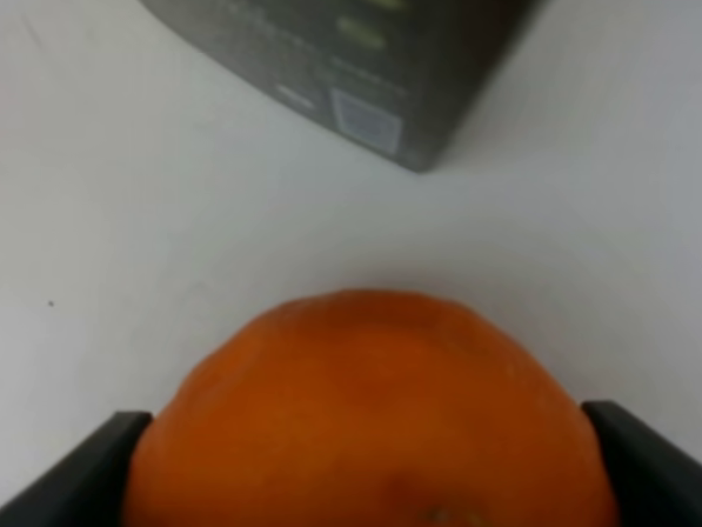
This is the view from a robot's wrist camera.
Distance of the surface at (42, 112) from the lens? Don't use digits.
One hundred fifty-one millimetres.
i need the depth for the surface at (64, 131)
Don't use digits.
One hundred fifty-one millimetres.
How far does the surface at (483, 107) lie from the point of view of this shot? Don't use digits.
One hundred fifty-two millimetres.
